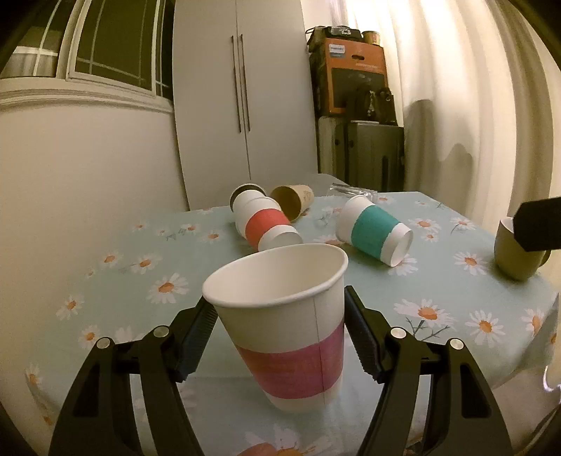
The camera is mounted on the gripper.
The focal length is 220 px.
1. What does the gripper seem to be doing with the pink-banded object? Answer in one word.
Grasping
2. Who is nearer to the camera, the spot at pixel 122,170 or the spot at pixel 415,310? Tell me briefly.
The closer one is the spot at pixel 415,310.
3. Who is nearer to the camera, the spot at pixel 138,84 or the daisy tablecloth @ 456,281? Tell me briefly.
Looks like the daisy tablecloth @ 456,281.
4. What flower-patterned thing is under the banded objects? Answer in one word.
Tablecloth
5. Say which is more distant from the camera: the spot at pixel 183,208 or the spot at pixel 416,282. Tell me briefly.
It would be the spot at pixel 183,208.
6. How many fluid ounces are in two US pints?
32 fluid ounces
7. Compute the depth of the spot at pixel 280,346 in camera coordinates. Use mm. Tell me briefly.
It's 78 mm away.
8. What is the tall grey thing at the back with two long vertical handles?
It is a cabinet with two doors.
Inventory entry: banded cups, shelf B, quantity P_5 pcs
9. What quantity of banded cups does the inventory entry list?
The entry lists P_5 pcs.
